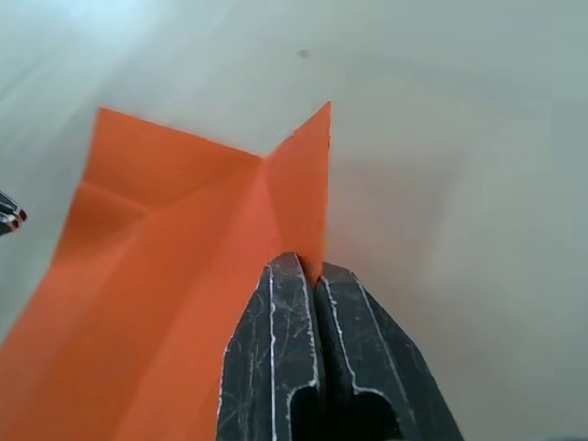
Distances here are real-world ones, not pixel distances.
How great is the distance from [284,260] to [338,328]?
0.022m

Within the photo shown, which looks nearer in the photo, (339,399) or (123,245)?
(339,399)

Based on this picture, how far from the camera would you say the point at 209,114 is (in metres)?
0.167

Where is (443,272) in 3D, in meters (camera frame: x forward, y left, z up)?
(0.104, -0.036, -0.013)

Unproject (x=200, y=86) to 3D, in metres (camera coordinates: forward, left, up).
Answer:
(0.183, 0.041, 0.059)

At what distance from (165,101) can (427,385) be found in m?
0.168

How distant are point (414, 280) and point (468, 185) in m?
0.030

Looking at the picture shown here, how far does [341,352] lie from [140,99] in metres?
0.178

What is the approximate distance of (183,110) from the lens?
7.02 inches

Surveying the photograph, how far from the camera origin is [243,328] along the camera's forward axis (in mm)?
68

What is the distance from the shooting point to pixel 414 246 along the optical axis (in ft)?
0.359

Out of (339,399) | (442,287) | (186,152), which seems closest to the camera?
(339,399)

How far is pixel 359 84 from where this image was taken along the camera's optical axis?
143 mm

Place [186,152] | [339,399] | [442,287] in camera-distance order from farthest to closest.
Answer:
[186,152]
[442,287]
[339,399]

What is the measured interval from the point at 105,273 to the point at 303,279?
105 mm

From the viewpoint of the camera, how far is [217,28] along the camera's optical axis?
201mm

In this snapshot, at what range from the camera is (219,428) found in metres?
0.056

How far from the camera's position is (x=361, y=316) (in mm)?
69

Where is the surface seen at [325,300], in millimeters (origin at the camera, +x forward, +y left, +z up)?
(74, -5, -14)

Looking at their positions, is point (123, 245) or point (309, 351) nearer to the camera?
point (309, 351)

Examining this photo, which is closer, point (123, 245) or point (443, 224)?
point (443, 224)

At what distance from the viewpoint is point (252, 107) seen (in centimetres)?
16.0

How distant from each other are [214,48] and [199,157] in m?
0.071
